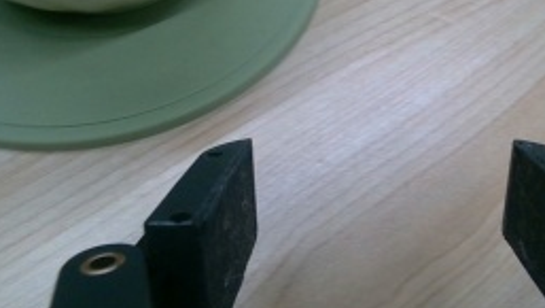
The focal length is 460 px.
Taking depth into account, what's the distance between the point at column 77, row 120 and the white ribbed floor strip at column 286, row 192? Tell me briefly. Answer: This image doesn't seem to have a white ribbed floor strip in it.
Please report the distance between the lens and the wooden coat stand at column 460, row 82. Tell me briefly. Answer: I don't see a wooden coat stand.
